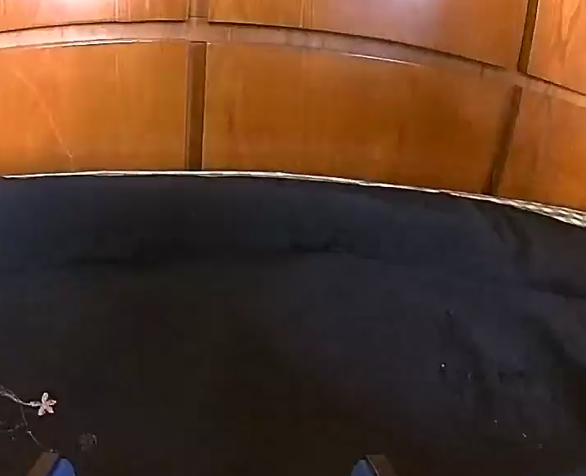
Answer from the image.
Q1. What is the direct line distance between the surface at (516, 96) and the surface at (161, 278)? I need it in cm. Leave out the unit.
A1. 51.7

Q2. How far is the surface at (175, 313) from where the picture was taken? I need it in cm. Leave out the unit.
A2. 29.0

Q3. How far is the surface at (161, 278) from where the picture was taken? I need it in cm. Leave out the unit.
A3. 31.9

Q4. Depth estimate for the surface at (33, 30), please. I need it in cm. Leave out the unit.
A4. 45.8

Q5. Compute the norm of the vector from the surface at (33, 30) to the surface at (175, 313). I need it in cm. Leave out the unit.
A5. 38.2

